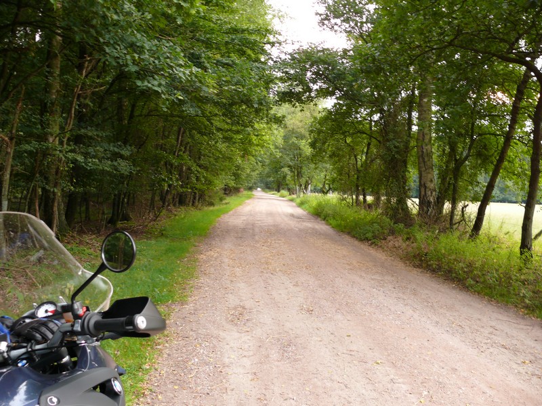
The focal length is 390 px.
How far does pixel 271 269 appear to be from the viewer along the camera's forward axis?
32.8 ft

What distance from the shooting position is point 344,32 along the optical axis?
18750mm

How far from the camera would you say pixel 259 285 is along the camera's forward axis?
8422 mm

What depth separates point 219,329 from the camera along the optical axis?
589cm

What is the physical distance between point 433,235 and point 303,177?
38498mm

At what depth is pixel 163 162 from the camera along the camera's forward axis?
51.5 ft

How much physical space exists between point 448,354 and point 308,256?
685 cm

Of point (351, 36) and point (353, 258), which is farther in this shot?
point (351, 36)

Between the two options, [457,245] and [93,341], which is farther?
[457,245]

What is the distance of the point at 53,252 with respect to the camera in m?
2.69

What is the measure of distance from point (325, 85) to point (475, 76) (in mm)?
6865

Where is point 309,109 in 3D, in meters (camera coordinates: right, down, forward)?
(3.57, -8.69, 36.25)

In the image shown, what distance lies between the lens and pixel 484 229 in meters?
14.1

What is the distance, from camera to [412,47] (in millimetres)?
10078

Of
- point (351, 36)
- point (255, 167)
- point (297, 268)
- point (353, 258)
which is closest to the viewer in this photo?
point (297, 268)

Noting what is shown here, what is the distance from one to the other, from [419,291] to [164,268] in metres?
5.92

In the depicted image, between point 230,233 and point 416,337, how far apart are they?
11.4m

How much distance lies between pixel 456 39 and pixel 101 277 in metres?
10.1

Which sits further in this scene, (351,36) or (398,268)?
(351,36)

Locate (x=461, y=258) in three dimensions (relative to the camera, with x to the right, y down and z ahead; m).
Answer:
(5.00, 1.45, 10.18)

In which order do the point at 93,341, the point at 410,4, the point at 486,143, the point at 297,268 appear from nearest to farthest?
the point at 93,341, the point at 410,4, the point at 297,268, the point at 486,143

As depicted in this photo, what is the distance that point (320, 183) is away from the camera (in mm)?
50562

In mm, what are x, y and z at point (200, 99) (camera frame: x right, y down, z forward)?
(-2076, -3059, 11508)
